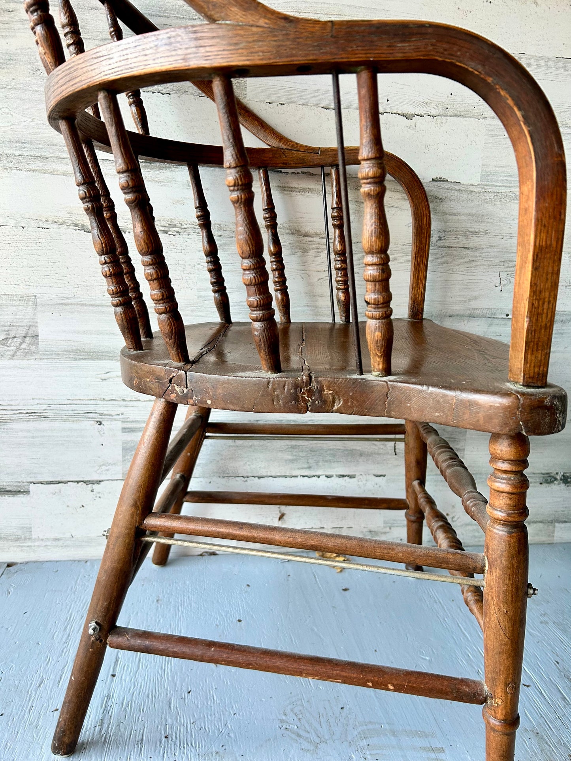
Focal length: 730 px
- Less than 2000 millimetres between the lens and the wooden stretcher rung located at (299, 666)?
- yes
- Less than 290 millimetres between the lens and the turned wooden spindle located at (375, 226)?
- no
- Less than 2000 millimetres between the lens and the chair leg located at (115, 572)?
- yes
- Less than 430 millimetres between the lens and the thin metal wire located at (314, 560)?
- no
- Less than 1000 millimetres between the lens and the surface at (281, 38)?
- yes
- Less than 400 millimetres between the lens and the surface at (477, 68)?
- no
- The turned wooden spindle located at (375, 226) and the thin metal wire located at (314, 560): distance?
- They're about 335 millimetres apart.
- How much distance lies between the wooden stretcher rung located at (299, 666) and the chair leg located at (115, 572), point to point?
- Around 216 millimetres.
